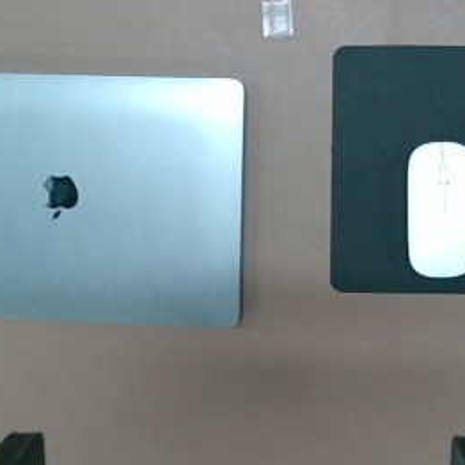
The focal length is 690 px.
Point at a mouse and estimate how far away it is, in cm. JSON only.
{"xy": [442, 180], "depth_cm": 56.6}
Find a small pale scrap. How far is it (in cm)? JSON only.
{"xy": [277, 11], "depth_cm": 56.3}
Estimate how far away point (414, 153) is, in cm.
56.8
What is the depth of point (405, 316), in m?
0.584
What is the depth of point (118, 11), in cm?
56.9
